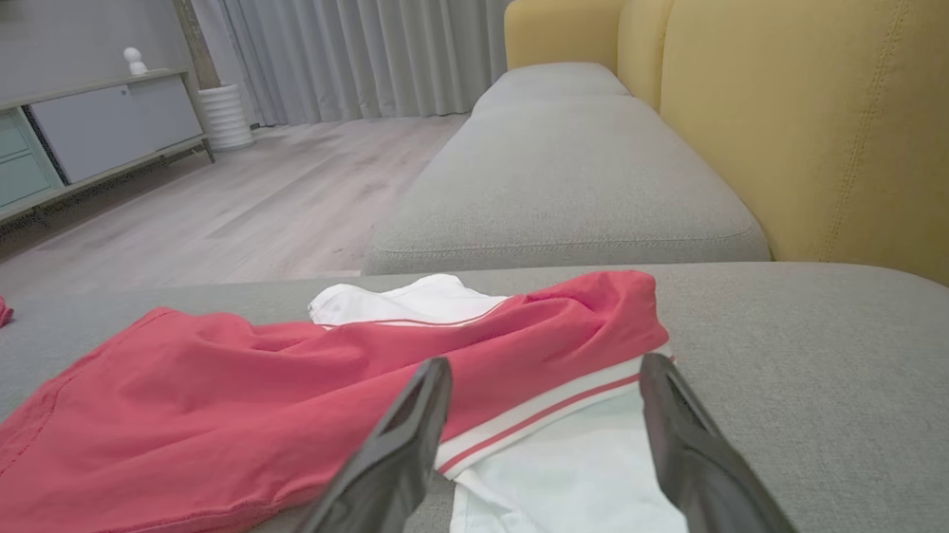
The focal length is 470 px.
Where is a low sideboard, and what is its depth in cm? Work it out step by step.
Position in the image: (73, 142)
Endpoints: (39, 97), (70, 194)
Apparent span = √((70 - 39)² + (194 - 97)²) = 102 px
True span ≈ 37.1 cm
Depth = focal length · true span / apparent span = 470 · 37.1 / 102 = 171.0 cm
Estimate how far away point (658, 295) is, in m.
0.387
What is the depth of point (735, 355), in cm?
30.9
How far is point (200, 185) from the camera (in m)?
2.254
